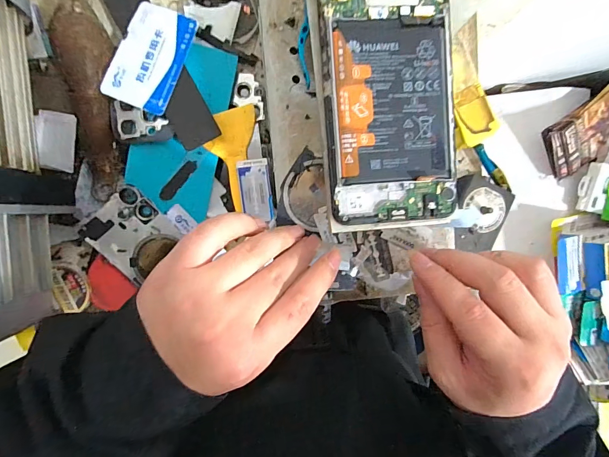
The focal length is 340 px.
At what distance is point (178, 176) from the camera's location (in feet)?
1.01

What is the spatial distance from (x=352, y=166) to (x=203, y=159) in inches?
6.57

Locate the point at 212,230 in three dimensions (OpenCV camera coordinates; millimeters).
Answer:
(-50, 1, 190)

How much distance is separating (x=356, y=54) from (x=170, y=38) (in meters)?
0.19

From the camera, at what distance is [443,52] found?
19.1cm

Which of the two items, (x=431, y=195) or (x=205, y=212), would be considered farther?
(x=205, y=212)

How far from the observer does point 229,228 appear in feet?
0.65

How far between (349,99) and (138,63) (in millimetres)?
205

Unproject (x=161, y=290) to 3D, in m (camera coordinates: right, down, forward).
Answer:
(-0.074, 0.032, 0.181)

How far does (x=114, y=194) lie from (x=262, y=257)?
0.18m

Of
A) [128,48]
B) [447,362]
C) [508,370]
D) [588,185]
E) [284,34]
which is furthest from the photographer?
[588,185]

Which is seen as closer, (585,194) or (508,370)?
(508,370)

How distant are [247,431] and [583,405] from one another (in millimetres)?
236

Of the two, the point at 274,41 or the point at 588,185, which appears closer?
the point at 274,41

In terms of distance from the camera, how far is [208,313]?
17.3 cm

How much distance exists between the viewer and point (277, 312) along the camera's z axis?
19.1 centimetres

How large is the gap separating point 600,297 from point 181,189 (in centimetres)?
83.8

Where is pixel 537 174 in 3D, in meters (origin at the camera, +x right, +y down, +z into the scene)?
(0.544, -0.125, 0.764)

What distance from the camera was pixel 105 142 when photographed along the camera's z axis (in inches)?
11.90

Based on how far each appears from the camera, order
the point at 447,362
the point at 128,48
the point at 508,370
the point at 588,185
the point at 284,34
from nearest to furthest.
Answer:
the point at 508,370, the point at 447,362, the point at 284,34, the point at 128,48, the point at 588,185

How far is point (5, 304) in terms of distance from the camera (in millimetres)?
224

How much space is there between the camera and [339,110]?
190mm

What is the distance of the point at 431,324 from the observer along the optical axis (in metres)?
0.22
